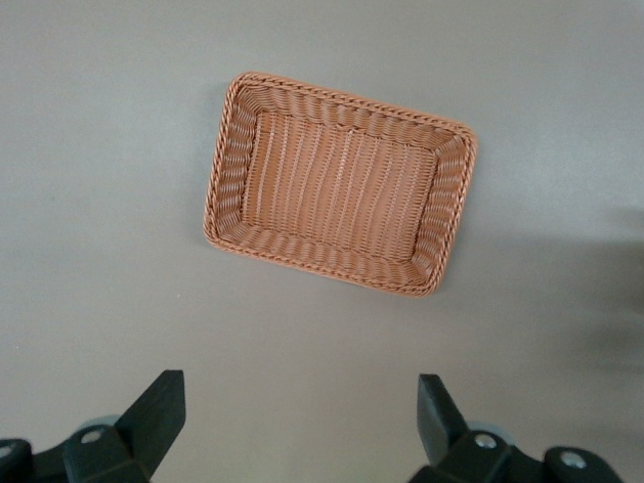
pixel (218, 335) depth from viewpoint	64cm.
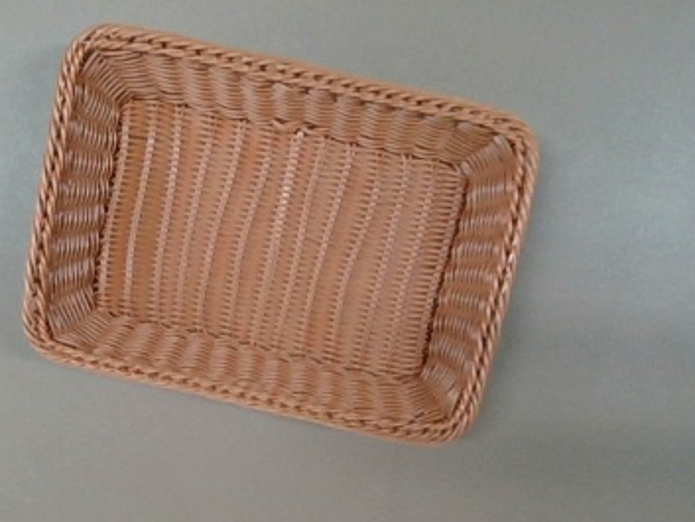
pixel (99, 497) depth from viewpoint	61cm.
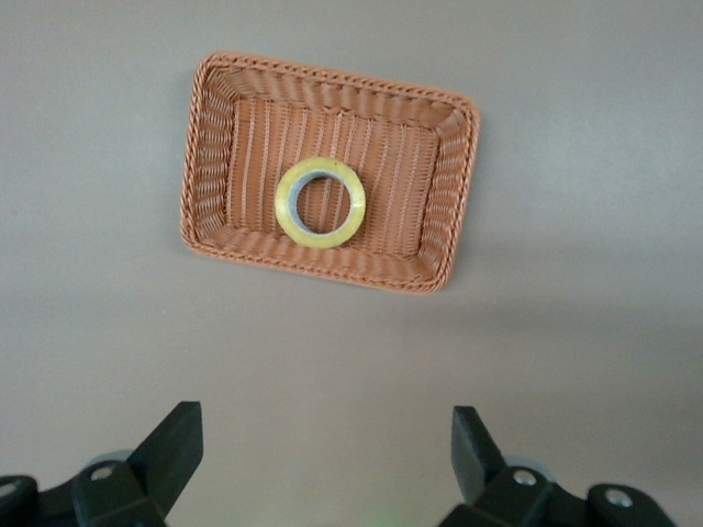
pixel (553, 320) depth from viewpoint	60cm.
